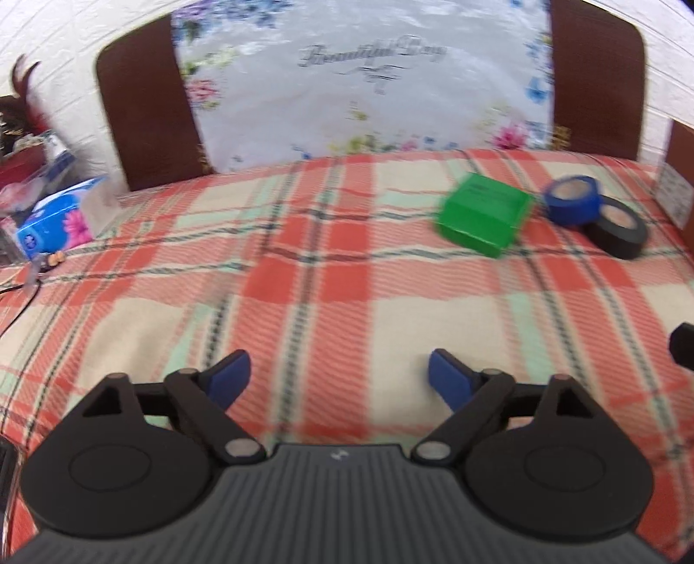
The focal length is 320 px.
So which is further, point column 472, row 133 or point column 240, row 298? point column 472, row 133
Which is farther away in this picture, point column 403, row 307 or point column 544, row 111? point column 544, row 111
In this photo, does point column 539, row 410 lie less than 30 mm from the point the shot was taken from? True or false? false
I want to know how far point column 478, row 325 is from the camera. In mm, please. Leave out the unit. 163
Please report the distance between the lens and point column 75, row 140. In mm, please. Leave out the unit. 387
